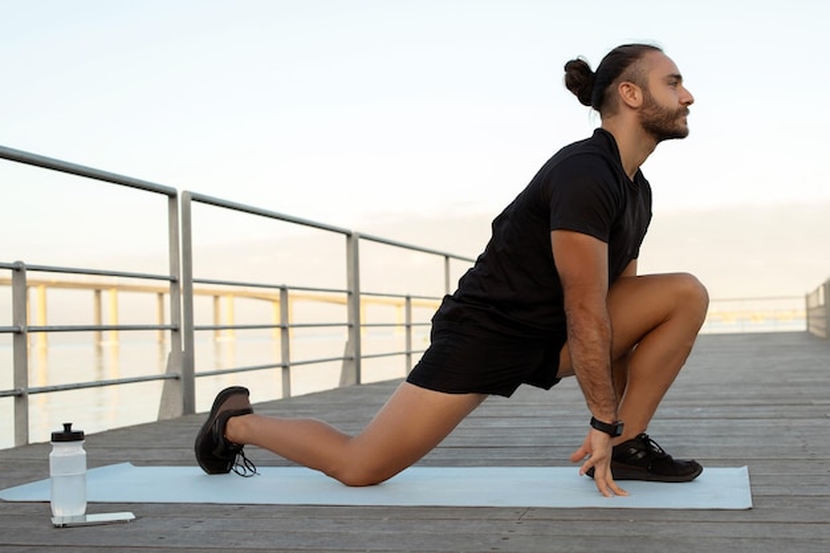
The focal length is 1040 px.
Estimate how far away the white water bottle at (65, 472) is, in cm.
176.9
